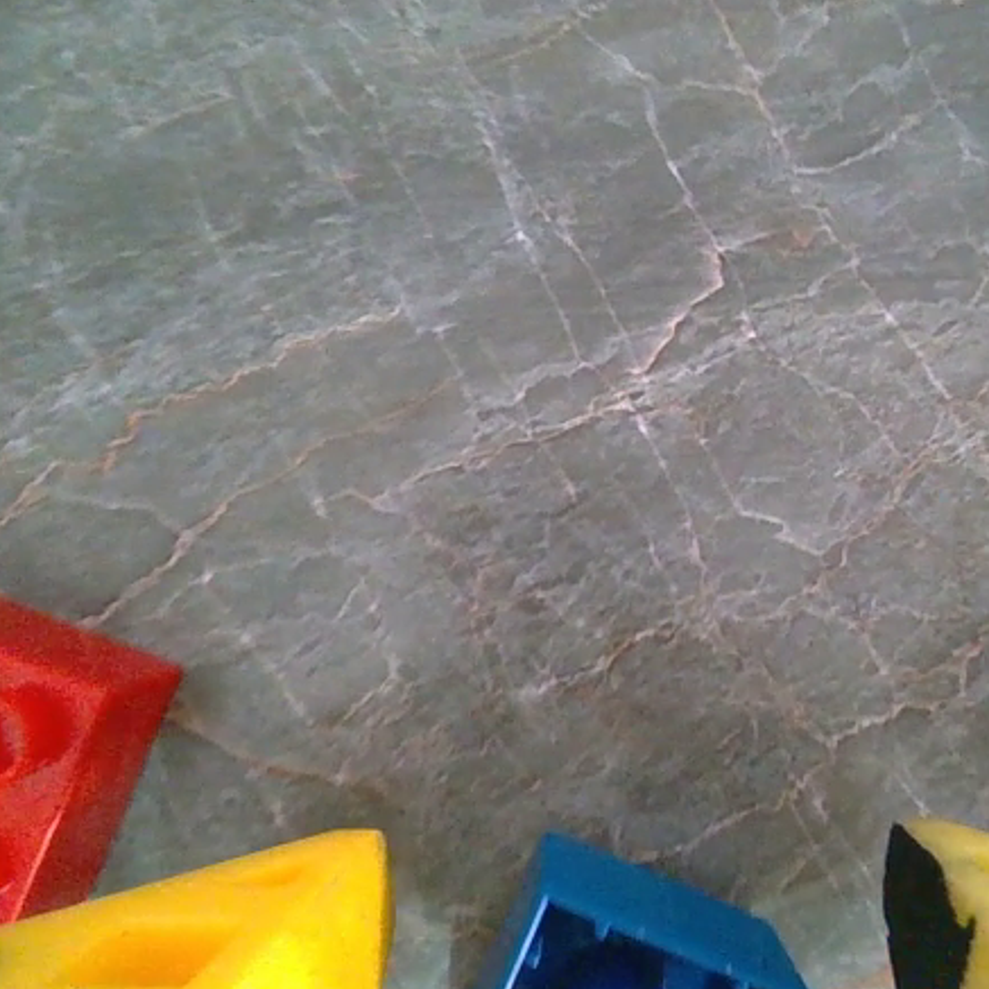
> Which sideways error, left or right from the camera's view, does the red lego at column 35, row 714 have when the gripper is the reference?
left
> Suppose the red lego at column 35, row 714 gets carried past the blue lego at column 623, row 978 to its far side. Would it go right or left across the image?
right
